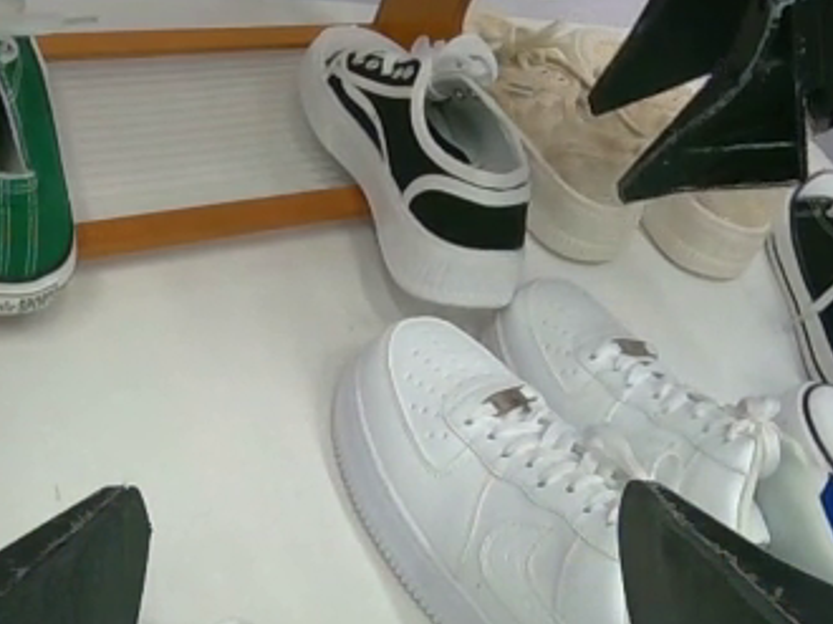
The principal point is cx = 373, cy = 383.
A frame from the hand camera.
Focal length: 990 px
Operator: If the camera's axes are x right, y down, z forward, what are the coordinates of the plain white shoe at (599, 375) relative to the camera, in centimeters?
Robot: [11.6, -0.4, 50.8]
